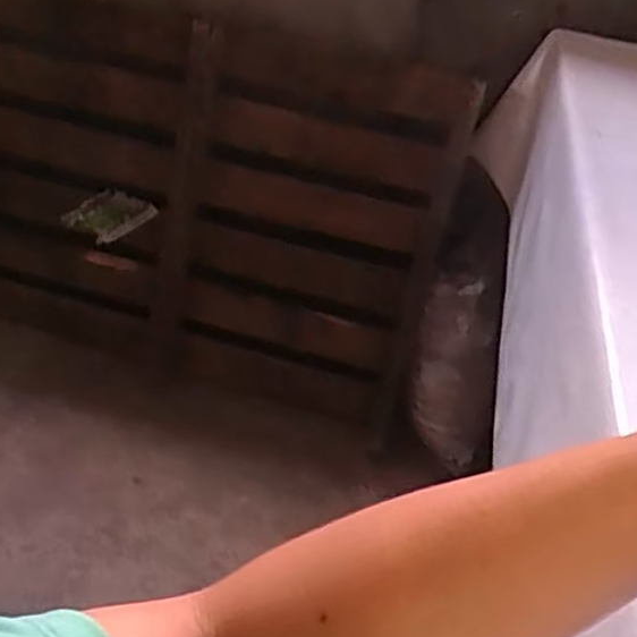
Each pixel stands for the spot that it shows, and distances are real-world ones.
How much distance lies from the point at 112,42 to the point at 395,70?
514 mm

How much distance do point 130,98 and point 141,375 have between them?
54.1 centimetres

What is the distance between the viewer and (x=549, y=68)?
45.62 inches

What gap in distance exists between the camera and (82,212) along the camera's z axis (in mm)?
1462

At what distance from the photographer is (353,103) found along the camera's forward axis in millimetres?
1405

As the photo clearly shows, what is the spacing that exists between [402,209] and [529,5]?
0.39 meters

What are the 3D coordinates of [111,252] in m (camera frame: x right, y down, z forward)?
(-0.418, -0.134, 1.501)

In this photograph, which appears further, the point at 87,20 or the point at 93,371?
the point at 93,371

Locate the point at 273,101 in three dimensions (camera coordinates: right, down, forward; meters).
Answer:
(-0.084, -0.404, 1.392)

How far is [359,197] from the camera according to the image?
4.618 ft

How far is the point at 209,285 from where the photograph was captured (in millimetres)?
1512

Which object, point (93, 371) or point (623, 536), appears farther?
point (93, 371)

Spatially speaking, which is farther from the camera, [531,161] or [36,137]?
[36,137]

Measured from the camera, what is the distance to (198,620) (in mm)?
280

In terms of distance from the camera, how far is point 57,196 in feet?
4.76

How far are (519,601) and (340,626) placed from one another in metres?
0.06

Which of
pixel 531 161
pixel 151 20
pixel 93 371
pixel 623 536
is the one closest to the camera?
pixel 623 536

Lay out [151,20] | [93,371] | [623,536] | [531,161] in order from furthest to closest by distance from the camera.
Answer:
[93,371] > [151,20] > [531,161] > [623,536]

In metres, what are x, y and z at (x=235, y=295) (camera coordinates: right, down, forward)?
(-0.168, -0.048, 1.512)

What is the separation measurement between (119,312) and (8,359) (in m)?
0.24

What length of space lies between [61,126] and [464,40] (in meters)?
0.76

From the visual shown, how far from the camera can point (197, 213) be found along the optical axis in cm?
147.3

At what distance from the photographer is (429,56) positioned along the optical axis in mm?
1350
